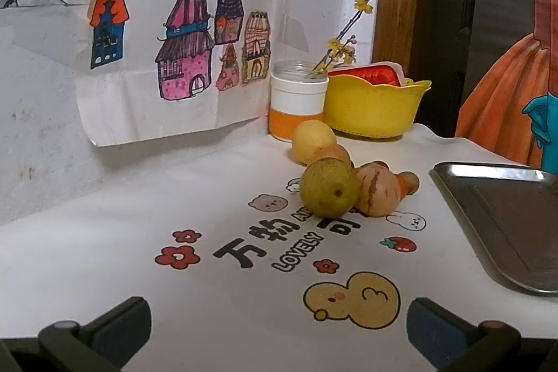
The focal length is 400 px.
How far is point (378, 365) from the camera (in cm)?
19.6
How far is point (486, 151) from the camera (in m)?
0.651
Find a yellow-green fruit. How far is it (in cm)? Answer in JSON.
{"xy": [330, 183], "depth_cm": 32.6}
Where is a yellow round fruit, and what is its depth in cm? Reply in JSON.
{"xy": [312, 135], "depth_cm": 45.9}
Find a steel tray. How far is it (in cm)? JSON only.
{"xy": [540, 232], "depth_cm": 35.7}
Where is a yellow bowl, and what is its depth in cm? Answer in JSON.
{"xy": [357, 108], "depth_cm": 57.5}
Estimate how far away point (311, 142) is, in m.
0.457
